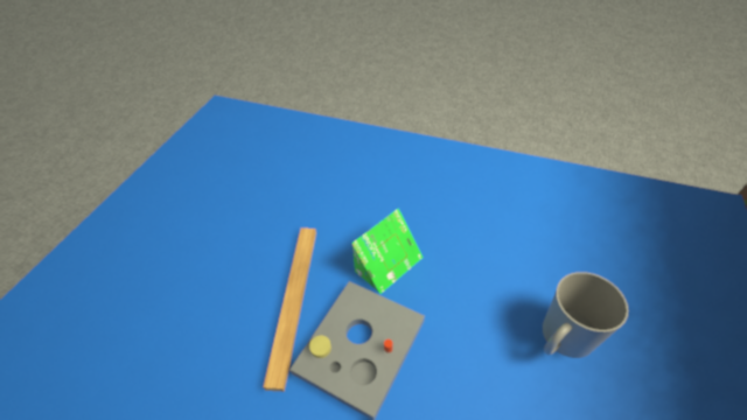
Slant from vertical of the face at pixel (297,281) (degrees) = 89 deg
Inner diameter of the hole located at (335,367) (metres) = 0.015 m
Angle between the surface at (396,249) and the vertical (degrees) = 38 deg
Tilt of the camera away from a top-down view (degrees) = 42 deg
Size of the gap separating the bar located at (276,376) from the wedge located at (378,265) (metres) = 0.069 m
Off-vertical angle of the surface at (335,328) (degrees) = 90 deg
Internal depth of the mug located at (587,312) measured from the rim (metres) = 0.078 m
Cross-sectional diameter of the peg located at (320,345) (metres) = 0.026 m
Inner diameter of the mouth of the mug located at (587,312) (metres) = 0.075 m
